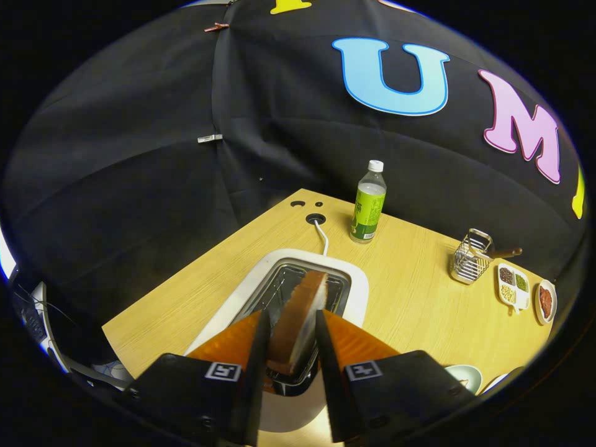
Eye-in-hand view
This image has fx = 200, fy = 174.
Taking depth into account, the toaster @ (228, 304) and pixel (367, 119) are 0.609 m apart.
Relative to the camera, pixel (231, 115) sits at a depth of 0.669 m.
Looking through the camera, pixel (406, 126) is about 0.447 m away.
